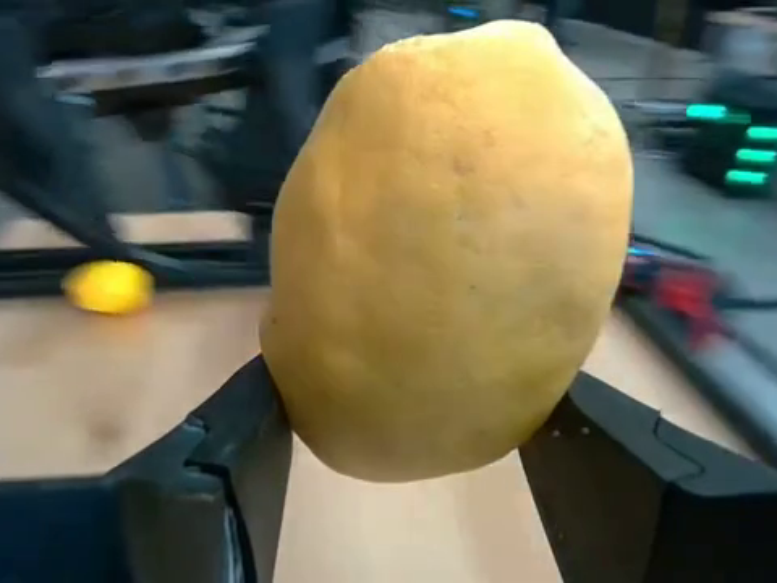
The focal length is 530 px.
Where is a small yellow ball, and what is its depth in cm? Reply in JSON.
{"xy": [107, 285], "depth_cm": 52.6}
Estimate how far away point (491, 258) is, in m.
0.070
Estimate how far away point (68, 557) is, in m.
0.036
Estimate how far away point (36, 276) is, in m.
0.567
